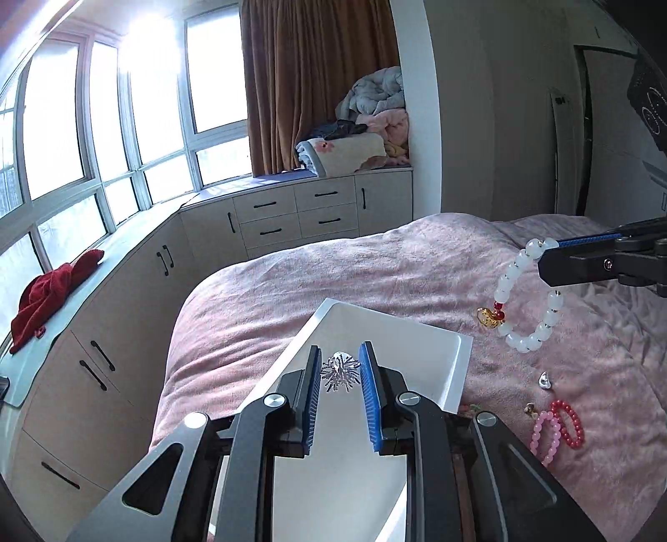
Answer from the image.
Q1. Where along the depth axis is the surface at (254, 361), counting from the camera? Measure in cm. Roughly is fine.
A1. 37 centimeters.

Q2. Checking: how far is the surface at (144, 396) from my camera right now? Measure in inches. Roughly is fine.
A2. 28 inches.

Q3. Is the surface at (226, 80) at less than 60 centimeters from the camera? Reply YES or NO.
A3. NO.

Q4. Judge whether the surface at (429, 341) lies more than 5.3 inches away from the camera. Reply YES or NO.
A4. YES.

